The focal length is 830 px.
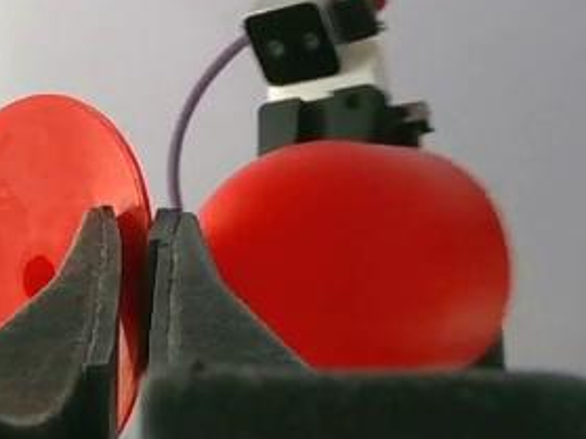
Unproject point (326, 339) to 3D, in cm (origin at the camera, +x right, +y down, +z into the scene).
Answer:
(0.6, 2.4, 17.8)

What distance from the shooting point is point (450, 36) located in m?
0.783

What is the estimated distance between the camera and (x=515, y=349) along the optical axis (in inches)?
35.49

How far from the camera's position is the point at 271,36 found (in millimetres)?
387

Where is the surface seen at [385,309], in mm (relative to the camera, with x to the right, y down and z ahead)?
(19, 19, 181)

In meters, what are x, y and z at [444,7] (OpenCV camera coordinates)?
(0.140, -0.199, 0.774)

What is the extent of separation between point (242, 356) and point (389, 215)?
0.360ft

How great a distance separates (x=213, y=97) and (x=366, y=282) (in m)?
0.654

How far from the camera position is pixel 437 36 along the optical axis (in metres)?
0.784

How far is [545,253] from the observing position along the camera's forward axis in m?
0.858

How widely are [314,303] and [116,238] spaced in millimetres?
66

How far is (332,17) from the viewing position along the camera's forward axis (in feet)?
1.256

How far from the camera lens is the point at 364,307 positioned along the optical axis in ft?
0.592

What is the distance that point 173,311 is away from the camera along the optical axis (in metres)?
0.094

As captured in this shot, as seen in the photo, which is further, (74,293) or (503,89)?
(503,89)

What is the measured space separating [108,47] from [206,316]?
0.759 metres

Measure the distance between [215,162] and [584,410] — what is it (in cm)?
81.3

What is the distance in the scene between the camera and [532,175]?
2.718 ft

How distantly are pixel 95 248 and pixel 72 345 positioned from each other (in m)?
0.034
